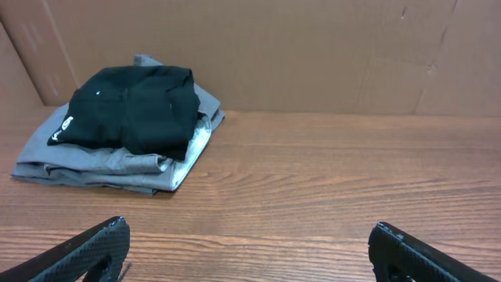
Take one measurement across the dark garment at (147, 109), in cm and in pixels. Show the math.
Real size ≈ 20.2 cm
Opposite edges: (71, 100), (197, 115)
Apparent size = √((197 − 71)² + (115 − 100)²) = 127 px
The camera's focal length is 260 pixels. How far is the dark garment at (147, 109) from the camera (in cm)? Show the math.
Depth = focal length × real size / apparent size = 260 × 20.2 / 127 = 41.4 cm
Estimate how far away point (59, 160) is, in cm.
35.3
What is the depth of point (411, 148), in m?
0.476
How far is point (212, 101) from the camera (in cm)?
53.5
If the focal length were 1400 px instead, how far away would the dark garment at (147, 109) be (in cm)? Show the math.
Depth = focal length × real size / apparent size = 1400 × 20.2 / 127 = 222.7 cm
